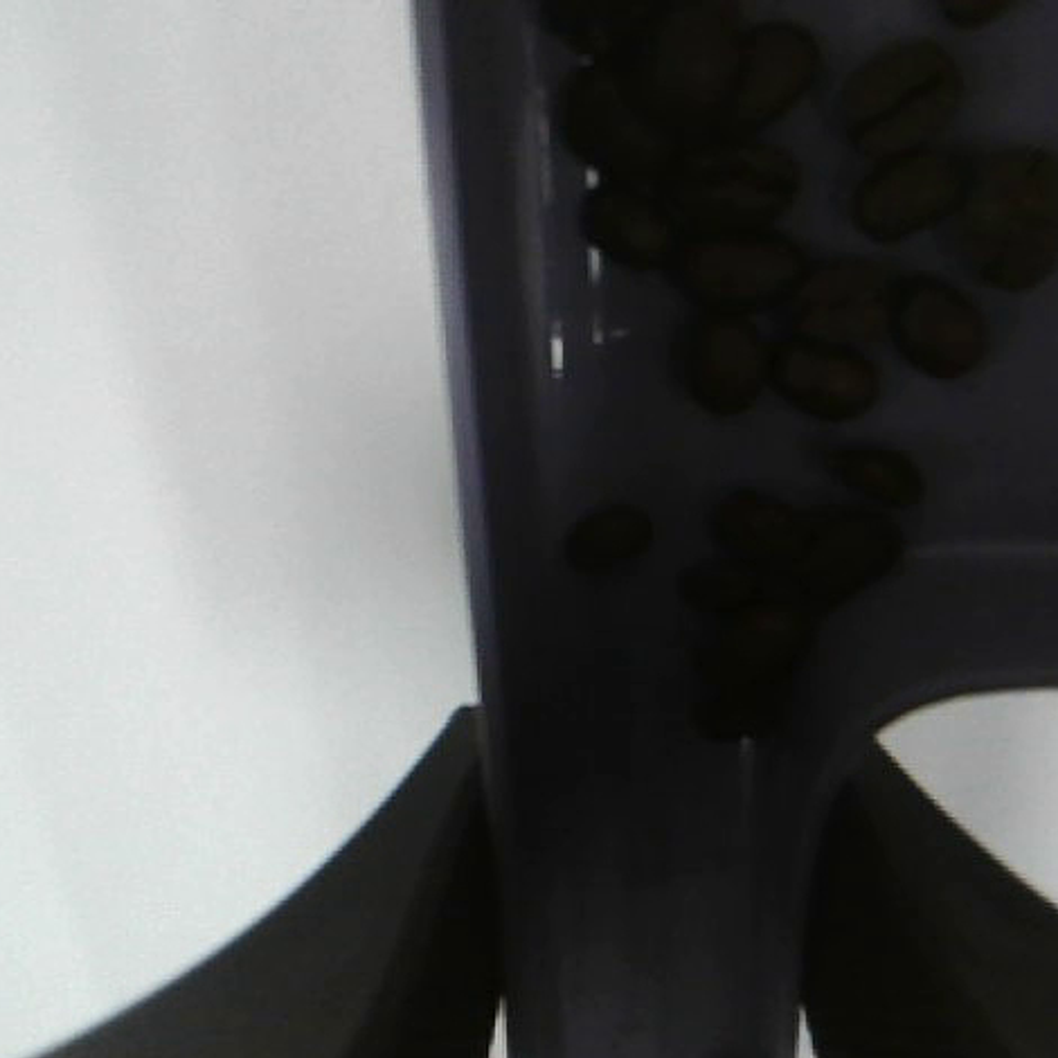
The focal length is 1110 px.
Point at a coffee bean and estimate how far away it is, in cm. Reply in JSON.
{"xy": [906, 95], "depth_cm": 11.1}
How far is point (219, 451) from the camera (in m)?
0.175
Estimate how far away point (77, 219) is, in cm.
16.5
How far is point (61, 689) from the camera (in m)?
0.190
